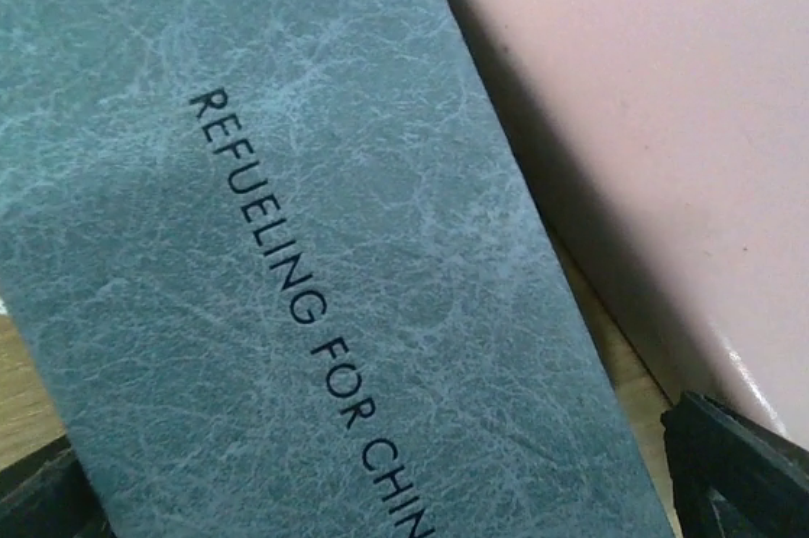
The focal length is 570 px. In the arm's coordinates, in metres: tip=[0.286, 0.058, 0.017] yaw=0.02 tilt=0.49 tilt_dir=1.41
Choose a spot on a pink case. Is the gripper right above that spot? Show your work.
Pink case: at (669, 42)
Where the gripper would land: (411, 433)
Gap right in the image ≈ 0.035 m
Gap up in the image ≈ 0.059 m
Image right, in the arm's axes = (cos(yaw), sin(yaw)) = (cos(0.02), sin(0.02)) = (1.000, 0.020)
Image up, in the arm's axes = (-sin(yaw), cos(yaw)) = (-0.020, 1.000)
Move = gap right × image right + gap up × image up = 0.035 × (1.000, 0.020) + 0.059 × (-0.020, 1.000) = (0.034, 0.060) m
Goal = tip + move = (0.286, 0.058) + (0.034, 0.060) = (0.320, 0.118) m
Distance to move = √(0.034² + 0.060²) = 0.069 m
Lined up (within 0.02 m)? 0.069 ≥ 0.02, so no
